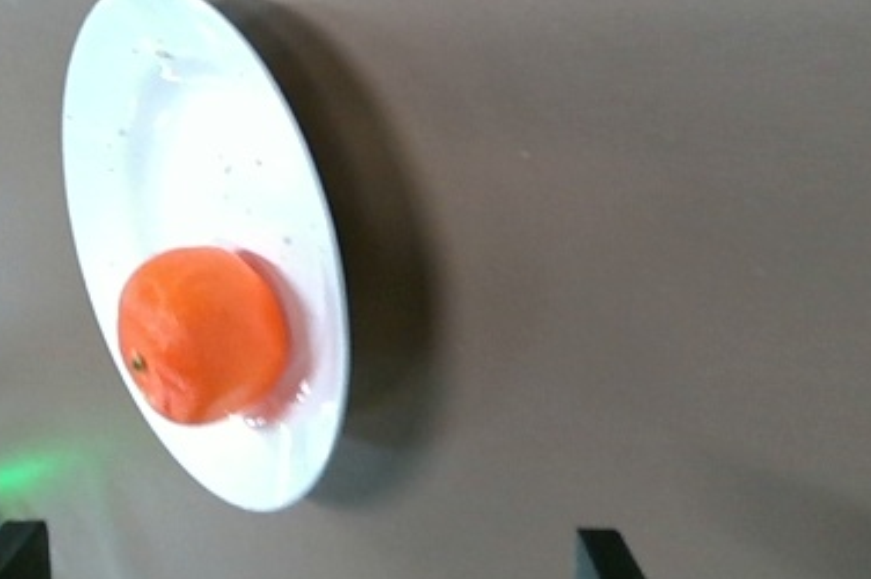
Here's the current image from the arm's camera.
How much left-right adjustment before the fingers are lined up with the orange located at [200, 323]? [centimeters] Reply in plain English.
The off-center distance of the orange located at [200, 323] from the gripper centerline is 5.8 cm to the left.

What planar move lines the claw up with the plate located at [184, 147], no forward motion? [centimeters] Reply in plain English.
The end effector points straight at the plate located at [184, 147] after shifting 7.7 cm to the left and 6.5 cm up.

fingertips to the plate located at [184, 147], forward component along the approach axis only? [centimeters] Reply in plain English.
The along-axis distance from the fingertips to the plate located at [184, 147] works out to 26.1 cm.

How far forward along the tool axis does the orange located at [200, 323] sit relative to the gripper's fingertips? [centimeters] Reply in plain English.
The remaining forward travel before the fingers are even with the orange located at [200, 323] is 19.3 cm.

